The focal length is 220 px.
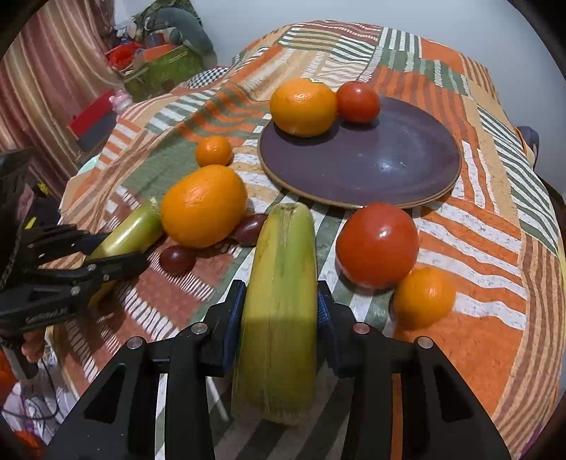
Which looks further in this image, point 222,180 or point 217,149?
point 217,149

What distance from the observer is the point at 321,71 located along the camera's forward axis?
11.67 inches

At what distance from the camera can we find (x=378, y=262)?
0.311 ft

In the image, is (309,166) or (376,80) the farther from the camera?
(376,80)

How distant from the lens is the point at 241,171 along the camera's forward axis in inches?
7.55

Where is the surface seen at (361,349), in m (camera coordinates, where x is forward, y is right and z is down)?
(0.065, 0.030, 0.040)

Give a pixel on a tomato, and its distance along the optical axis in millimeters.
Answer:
(357, 102), 174 millimeters

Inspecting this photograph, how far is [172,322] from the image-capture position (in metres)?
0.118

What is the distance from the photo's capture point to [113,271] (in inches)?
4.86

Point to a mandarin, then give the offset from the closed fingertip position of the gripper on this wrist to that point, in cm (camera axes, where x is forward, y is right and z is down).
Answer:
(422, 297), offset (-4.7, 6.7, -0.8)

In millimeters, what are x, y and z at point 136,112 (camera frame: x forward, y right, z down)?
(287, -252, -220)

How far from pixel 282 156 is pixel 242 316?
0.460ft

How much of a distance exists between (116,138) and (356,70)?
426mm

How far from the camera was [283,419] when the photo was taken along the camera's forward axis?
0.054 m

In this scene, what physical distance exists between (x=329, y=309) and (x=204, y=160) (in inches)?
6.73

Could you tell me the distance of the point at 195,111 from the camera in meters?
0.242

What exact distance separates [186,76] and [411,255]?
1.639 meters

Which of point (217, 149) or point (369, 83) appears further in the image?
point (369, 83)

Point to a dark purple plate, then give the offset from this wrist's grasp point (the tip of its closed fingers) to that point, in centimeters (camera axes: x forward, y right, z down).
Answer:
[371, 159], offset (4.0, 8.1, -10.2)

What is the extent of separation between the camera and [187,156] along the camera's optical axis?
0.231 metres
